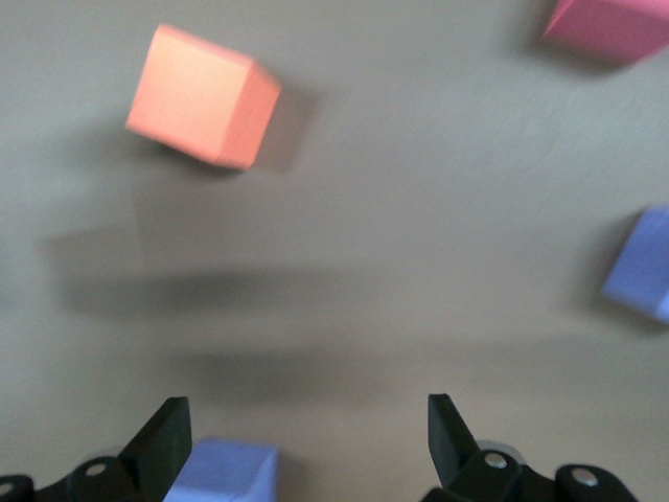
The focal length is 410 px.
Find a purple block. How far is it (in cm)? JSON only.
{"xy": [638, 282], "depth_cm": 23.5}
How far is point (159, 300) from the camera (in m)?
0.319
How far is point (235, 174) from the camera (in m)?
0.297
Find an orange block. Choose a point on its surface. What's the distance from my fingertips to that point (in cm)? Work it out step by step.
Where the fingertips would meet: pixel (310, 400), depth ≈ 16.4 cm
Orange block: pixel (205, 98), depth ≈ 23.3 cm
Forward = object depth - fingertip depth = 23.3 - 16.4 = 6.9 cm
Right of the fingertips ≈ -6.5 cm
Down from the fingertips ≈ -14.9 cm
Total distance = √(forward² + right² + down²) = √(6.9² + (-6.5)² + (-14.9)²) = 17.7 cm
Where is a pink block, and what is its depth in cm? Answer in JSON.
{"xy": [619, 30], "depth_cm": 22.1}
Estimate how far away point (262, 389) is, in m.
0.314
